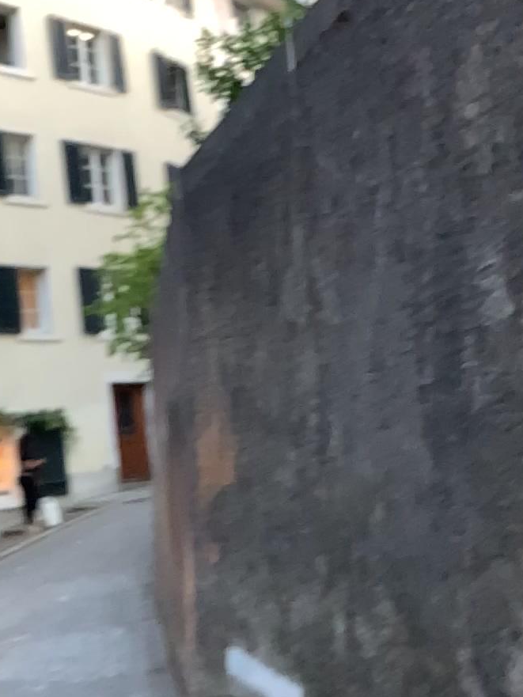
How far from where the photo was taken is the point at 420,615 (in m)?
3.58

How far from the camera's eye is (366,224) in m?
3.93

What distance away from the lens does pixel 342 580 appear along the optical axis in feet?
13.4

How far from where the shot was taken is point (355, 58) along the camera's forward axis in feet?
13.4

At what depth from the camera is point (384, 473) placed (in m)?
3.79

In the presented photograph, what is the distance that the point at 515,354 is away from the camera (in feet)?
10.2

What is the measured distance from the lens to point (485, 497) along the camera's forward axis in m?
3.23

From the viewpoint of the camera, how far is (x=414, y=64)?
12.0 feet

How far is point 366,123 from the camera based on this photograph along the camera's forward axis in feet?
13.0
